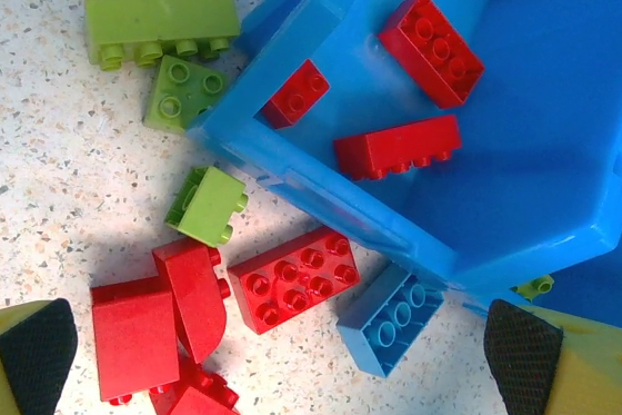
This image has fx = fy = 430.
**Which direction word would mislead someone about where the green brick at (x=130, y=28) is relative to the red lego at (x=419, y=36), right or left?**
right

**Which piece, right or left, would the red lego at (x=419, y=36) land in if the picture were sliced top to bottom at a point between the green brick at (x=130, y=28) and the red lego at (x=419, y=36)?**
right

